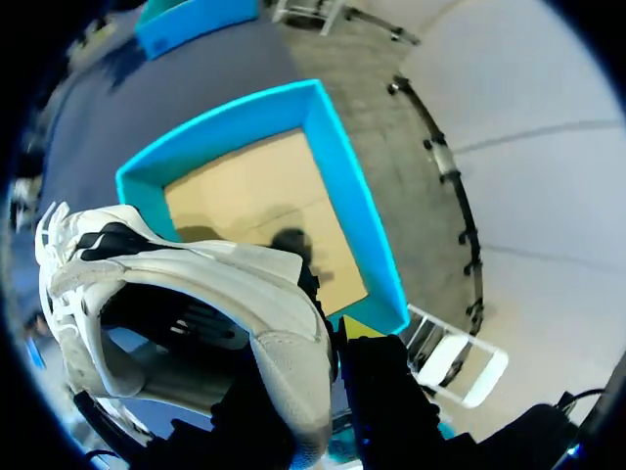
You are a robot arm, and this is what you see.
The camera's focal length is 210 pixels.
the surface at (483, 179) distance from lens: 1097 millimeters
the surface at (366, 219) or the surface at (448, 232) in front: the surface at (366, 219)
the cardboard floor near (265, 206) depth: 341 millimeters
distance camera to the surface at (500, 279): 1304 millimeters
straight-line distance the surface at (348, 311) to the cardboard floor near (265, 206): 246 millimeters
